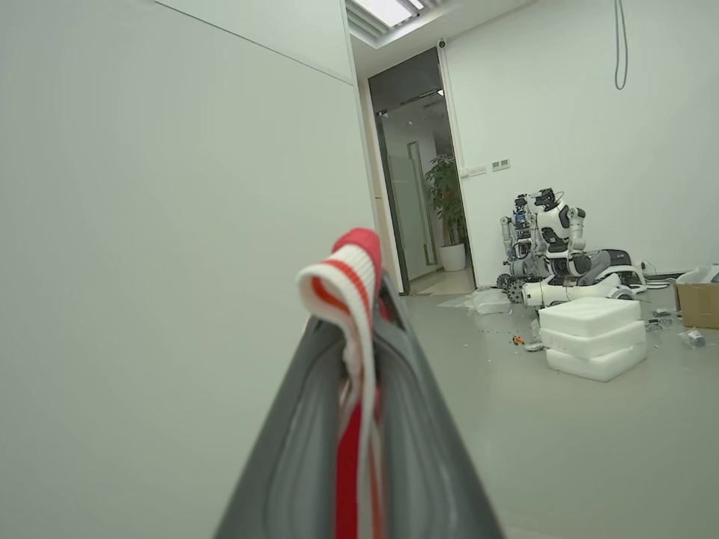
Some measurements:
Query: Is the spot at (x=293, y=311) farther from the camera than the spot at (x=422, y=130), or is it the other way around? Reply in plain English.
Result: Ranking the spot at (x=293, y=311) and the spot at (x=422, y=130) by depth, the farther comes out as the spot at (x=422, y=130).
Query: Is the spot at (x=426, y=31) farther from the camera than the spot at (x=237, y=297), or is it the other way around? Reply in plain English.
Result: Ranking the spot at (x=426, y=31) and the spot at (x=237, y=297) by depth, the farther comes out as the spot at (x=426, y=31).
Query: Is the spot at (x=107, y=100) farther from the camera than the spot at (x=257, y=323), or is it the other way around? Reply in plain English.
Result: Ranking the spot at (x=107, y=100) and the spot at (x=257, y=323) by depth, the farther comes out as the spot at (x=257, y=323).
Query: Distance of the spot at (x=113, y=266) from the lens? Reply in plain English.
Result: In camera coordinates, the spot at (x=113, y=266) has a depth of 470 mm.
